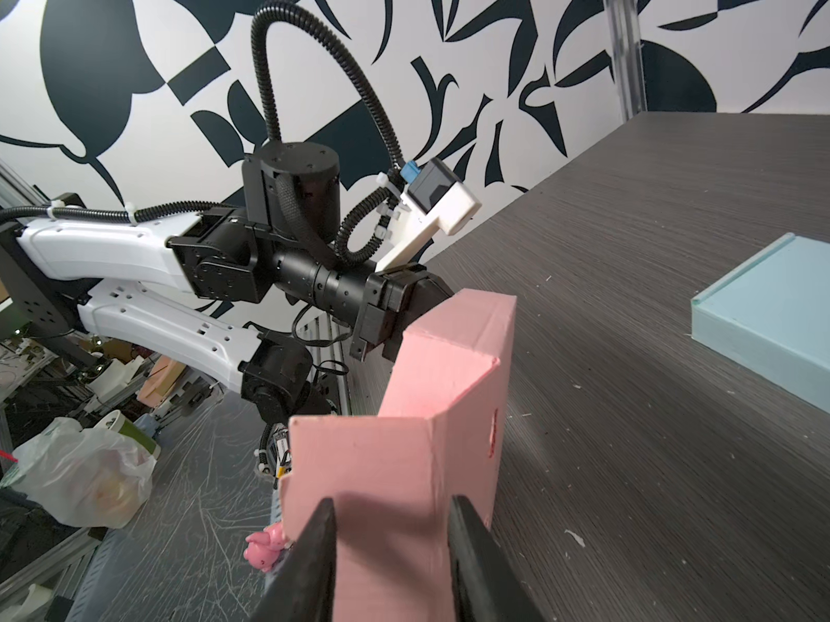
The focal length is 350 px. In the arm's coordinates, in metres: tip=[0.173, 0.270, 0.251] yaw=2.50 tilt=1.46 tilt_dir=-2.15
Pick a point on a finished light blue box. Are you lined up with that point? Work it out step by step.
Finished light blue box: at (798, 344)
Where the gripper would land if lowered vertically: (390, 513)
Error right in the image ≈ 0.225 m
Error up in the image ≈ 0.142 m
Image right, in the arm's axes = (cos(yaw), sin(yaw)) = (cos(2.50), sin(2.50)) = (-0.801, 0.598)
Image up, in the arm's axes = (-sin(yaw), cos(yaw)) = (-0.598, -0.801)
Move = error right * image right + error up * image up = 0.225 * (-0.801, 0.598) + 0.142 * (-0.598, -0.801) = (-0.265, 0.021) m
Target = tip + move = (0.173, 0.270) + (-0.265, 0.021) = (-0.092, 0.291) m
Length of the move = sqrt((-0.265)^2 + 0.021^2) = 0.266 m
Lined up (within 0.02 m)? 0.266 >= 0.02, so no
